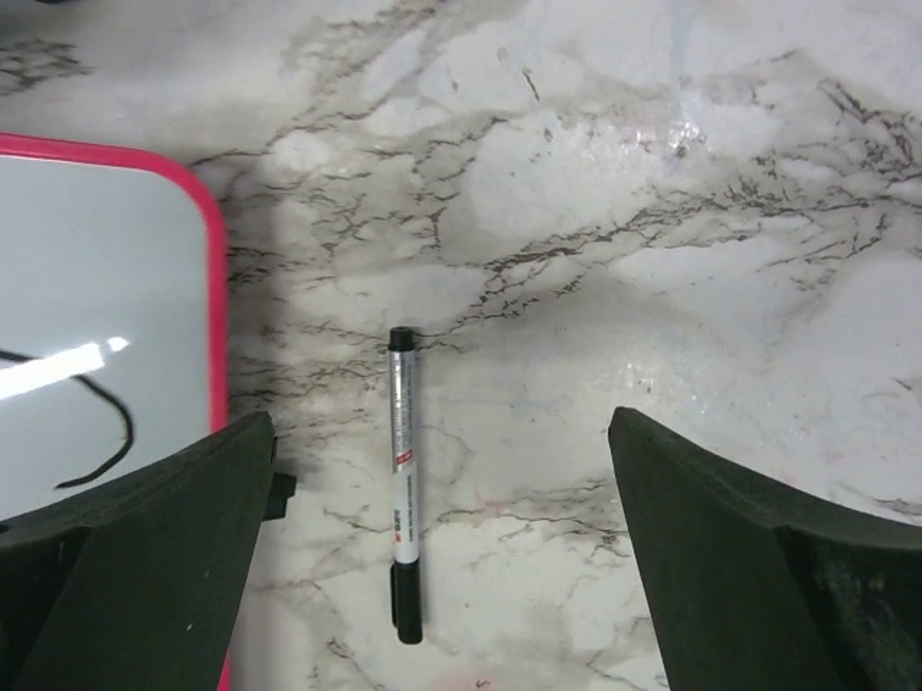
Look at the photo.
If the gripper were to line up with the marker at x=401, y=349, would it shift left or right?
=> left
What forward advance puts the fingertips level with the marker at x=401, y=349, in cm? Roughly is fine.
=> approximately 6 centimetres
